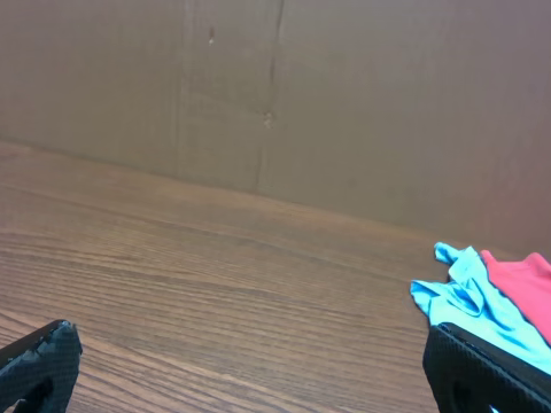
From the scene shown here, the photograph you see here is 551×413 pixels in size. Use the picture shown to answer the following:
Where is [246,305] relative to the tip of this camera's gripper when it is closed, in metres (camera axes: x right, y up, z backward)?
(-0.024, -0.068, -0.291)

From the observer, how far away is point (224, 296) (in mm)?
392

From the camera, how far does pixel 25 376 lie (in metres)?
0.070

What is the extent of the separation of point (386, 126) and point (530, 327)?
31.2cm

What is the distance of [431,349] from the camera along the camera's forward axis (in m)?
0.096

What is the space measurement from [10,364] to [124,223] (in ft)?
1.484

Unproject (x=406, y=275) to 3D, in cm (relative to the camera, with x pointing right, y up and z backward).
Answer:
(16.7, -8.9, -48.8)

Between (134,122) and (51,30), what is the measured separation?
199 mm

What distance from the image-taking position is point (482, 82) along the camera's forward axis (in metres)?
0.524

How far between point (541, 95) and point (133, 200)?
0.591 meters

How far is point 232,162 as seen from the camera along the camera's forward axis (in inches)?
24.82

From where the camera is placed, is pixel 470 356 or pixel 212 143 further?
pixel 212 143

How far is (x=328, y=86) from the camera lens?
55.8 centimetres

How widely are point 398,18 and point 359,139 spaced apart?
170 mm

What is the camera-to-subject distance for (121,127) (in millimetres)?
639

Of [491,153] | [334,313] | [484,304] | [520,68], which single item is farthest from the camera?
[491,153]

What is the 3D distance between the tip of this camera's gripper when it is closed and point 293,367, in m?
0.253

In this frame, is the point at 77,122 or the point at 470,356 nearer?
the point at 470,356

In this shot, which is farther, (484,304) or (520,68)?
(520,68)

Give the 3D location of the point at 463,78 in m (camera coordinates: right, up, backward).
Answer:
(0.257, 0.176, -0.526)

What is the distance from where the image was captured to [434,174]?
585mm

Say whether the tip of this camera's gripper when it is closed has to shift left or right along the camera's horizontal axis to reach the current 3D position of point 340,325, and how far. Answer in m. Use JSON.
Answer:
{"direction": "right", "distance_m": 0.072}

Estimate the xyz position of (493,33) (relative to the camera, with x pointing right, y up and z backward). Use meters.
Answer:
(0.283, 0.226, -0.500)

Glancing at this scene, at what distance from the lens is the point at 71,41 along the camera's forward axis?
23.23 inches

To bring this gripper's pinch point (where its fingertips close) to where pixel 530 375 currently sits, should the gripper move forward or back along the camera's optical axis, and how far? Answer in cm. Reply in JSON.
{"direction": "back", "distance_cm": 2.7}

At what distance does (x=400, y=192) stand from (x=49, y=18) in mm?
634

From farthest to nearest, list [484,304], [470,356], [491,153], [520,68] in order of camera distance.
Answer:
[491,153] → [520,68] → [484,304] → [470,356]
